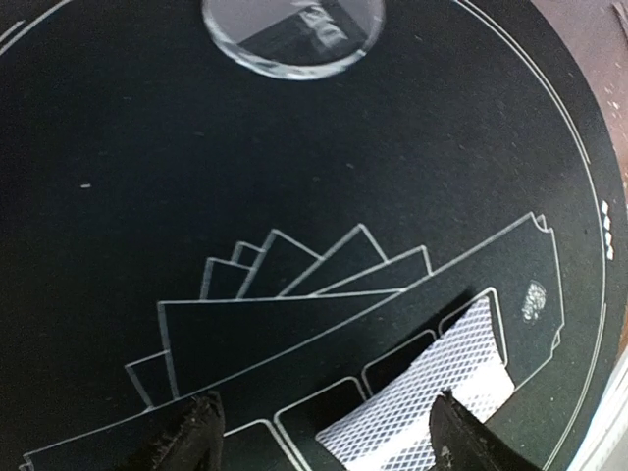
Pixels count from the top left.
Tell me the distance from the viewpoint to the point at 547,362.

14.9 cm

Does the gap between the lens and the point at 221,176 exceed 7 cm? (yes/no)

Yes

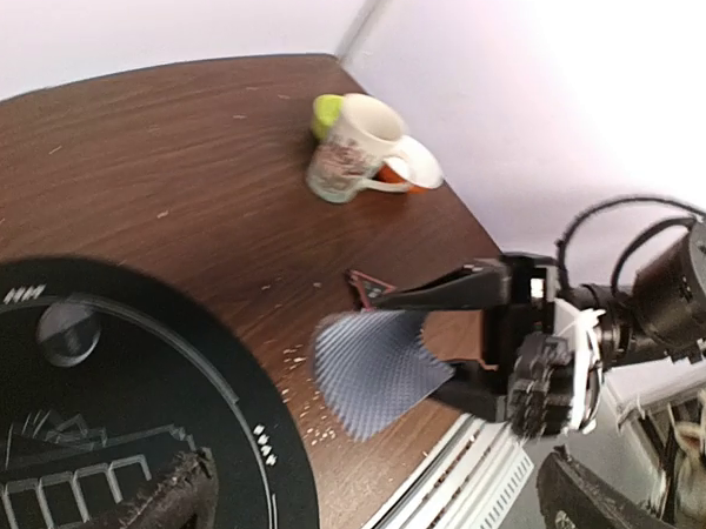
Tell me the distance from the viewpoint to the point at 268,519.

31.4 cm

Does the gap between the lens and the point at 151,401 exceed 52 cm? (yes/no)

No

